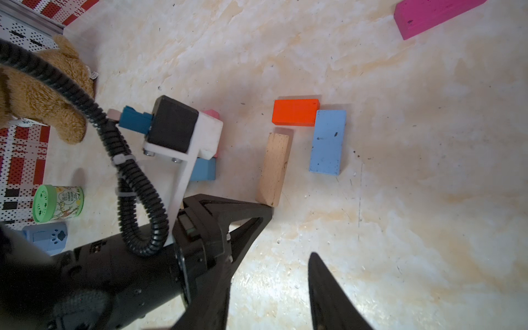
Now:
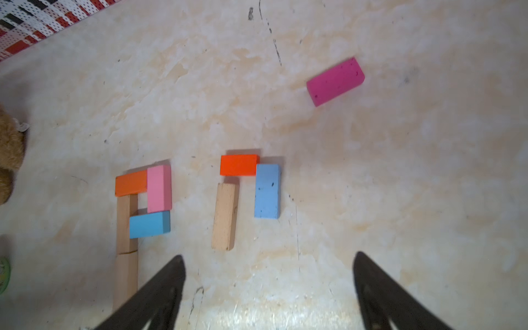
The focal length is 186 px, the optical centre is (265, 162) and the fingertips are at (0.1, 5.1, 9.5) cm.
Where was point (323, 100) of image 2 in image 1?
[419, 29]
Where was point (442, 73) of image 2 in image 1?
out of view
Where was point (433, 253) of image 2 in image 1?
out of view
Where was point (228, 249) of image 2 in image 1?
[273, 204]
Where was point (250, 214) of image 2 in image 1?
[303, 168]
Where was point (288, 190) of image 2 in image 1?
[353, 144]
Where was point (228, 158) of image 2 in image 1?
[283, 103]
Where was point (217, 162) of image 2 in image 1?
[268, 110]
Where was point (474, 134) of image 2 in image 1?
out of view
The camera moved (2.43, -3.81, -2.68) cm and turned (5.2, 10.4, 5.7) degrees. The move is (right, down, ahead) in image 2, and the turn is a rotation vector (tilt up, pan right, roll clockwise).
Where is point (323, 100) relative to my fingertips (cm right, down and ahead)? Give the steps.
Match in image 1: (419, 29)
Lens distortion: small
With the camera's turn undone = (419, 29) rotated by (-5.2, -10.4, -5.7) degrees = (352, 55)
Parallax in y = 55 - 100 = -45 px
Pixels from centre = 55 - 162 = -107 px
Depth = (focal length * move down - pixels from centre * move ahead) / parallax = (186 * (-3.81) - (-107) * (-2.68)) / (-45) = (-708.66 - 286.76) / (-45) = -995.42 / (-45) = 22.1 cm
Right of the camera ~ 6.9 cm
Down from the camera ~ -6.8 cm
Offset = (right, down, depth) - fingertips = (6.9, -6.8, 22.1) - (0.1, 5.1, 9.5) = (6.8, -11.9, 12.6) cm
Between the fingers? no
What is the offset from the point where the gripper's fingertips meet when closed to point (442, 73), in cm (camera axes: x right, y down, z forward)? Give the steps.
Match in image 1: out of view, so can't triangulate
Depth ~ 20.6 cm
Right of the camera ~ 19.7 cm
Down from the camera ~ -9.2 cm
Offset = (right, down, depth) - fingertips = (19.7, -9.2, 20.6) - (0.1, 5.1, 9.5) = (19.6, -14.3, 11.1) cm
Between the fingers? no
